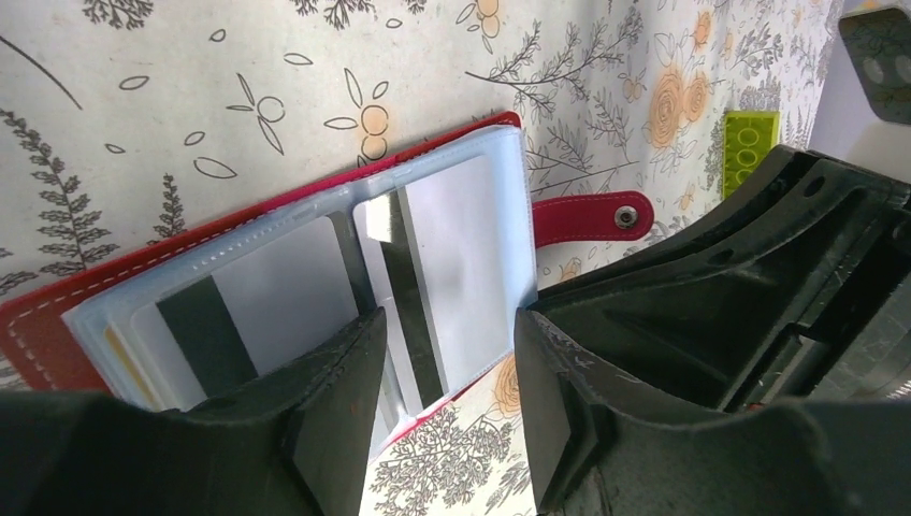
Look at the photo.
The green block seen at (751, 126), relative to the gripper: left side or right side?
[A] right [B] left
[A] right
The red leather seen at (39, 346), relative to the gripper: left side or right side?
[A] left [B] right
[A] left
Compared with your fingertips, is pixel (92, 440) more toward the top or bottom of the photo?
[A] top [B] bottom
[B] bottom
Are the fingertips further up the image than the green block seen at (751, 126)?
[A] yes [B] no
[B] no
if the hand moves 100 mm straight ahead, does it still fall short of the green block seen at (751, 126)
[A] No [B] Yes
[B] Yes
